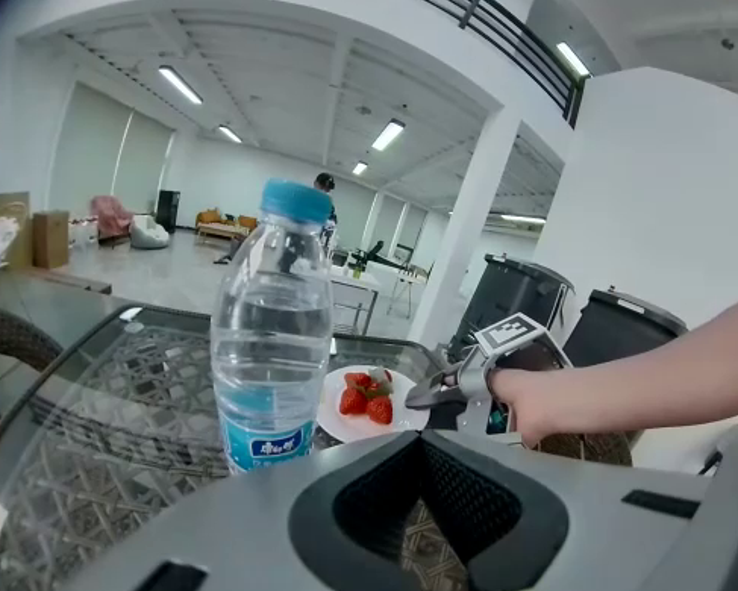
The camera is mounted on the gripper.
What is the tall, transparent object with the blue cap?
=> It is a plastic water bottle.
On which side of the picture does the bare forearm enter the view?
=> The right side.
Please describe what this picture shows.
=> The picture shows a glass-topped table with a bottle of water and a plate of strawberries, while a person's arm reaches in from the right holding a gripper device in a large white room.
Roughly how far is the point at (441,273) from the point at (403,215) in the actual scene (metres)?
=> 4.22
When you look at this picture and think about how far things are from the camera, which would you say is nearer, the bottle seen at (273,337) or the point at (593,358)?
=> bottle seen at (273,337)
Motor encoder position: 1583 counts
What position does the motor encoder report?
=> The motor encoder reports a position of 1583 counts.
